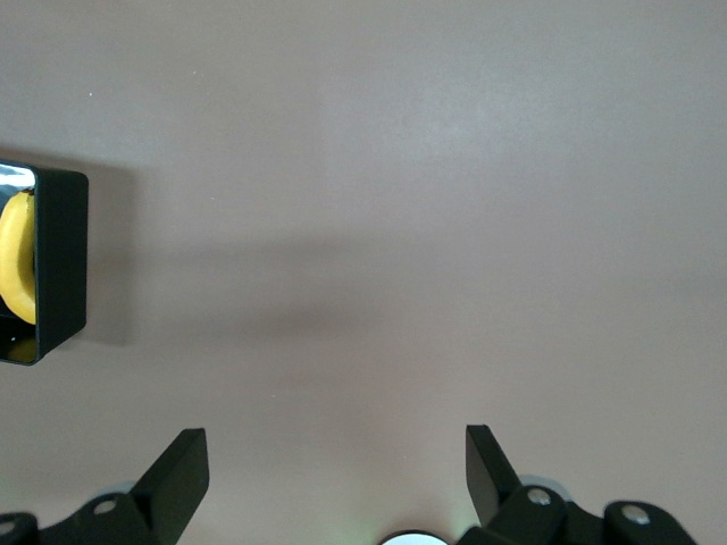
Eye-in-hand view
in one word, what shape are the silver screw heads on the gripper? Round
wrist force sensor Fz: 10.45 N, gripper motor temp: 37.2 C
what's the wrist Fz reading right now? The wrist Fz reading is 10.45 N.
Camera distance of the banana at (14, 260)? Roughly 51.4 cm.
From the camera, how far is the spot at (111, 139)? About 57.0 cm from the camera.
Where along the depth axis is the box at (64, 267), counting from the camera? Close to 54.8 cm.
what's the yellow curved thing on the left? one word Banana
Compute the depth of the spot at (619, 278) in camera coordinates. Estimated at 57.7 cm.
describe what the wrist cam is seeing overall The view is mostly a plain, slightly shiny greyish surface with soft shadows and reflections. A dark open container with some fruit in it is cut off by the left edge. Two black gripper fingers come in from the bottom, with part of a bright round object between them at the bottom edge.
